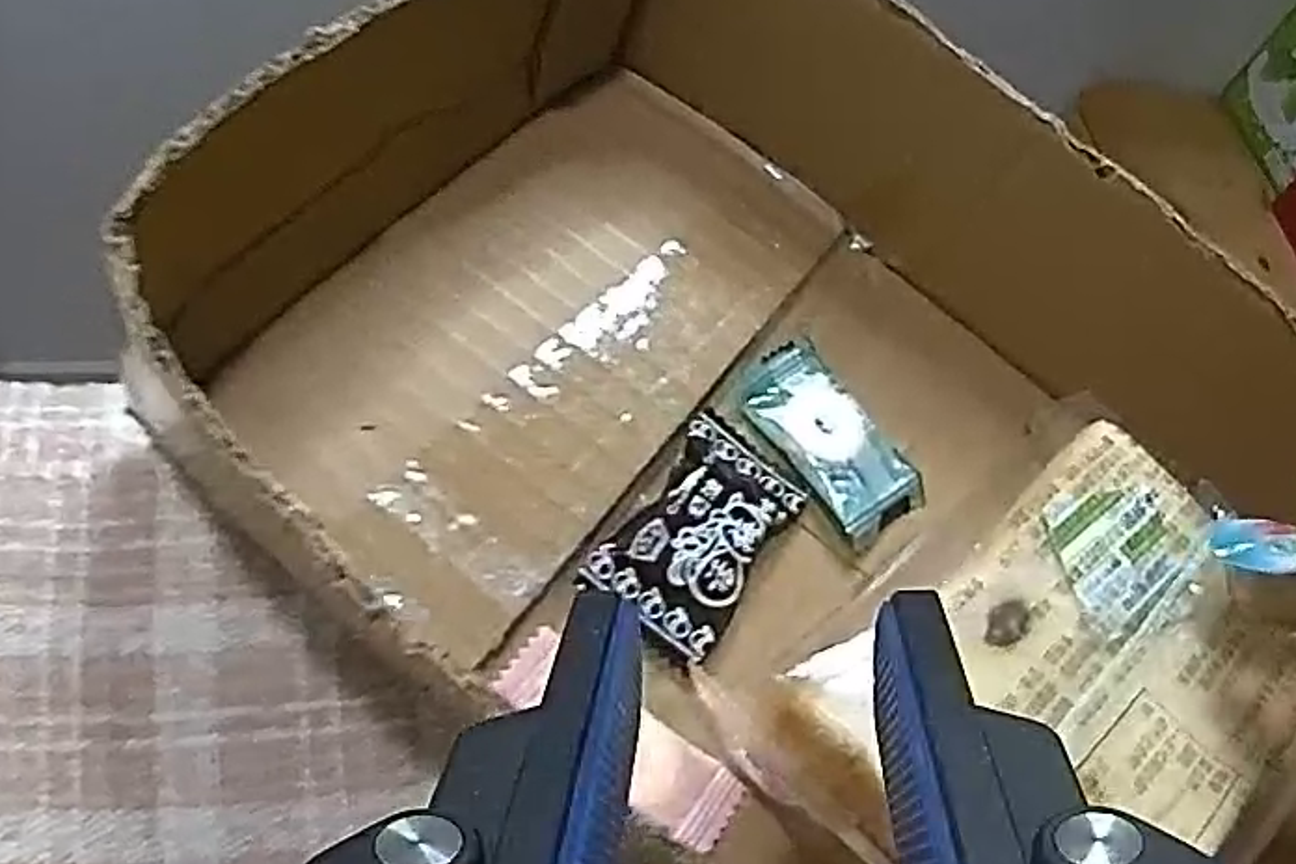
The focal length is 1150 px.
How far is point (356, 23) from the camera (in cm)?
19.1
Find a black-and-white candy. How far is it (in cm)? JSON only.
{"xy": [691, 542], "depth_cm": 21.6}
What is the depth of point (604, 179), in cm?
26.9
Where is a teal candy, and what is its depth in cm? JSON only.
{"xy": [831, 440], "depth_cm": 24.7}
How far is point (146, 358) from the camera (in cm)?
15.1
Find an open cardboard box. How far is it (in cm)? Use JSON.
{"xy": [408, 64], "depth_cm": 21.3}
